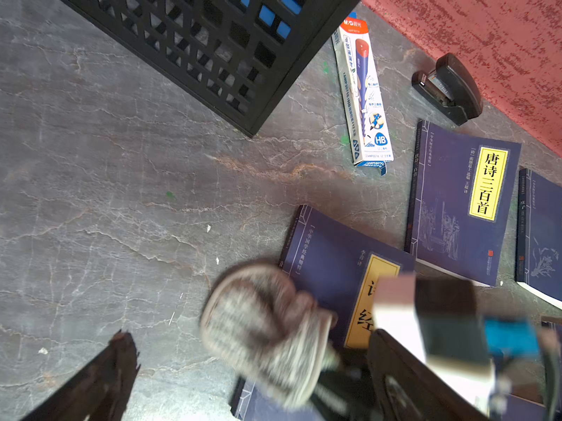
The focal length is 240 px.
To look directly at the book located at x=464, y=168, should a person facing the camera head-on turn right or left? left
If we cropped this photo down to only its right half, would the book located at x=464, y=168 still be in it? yes
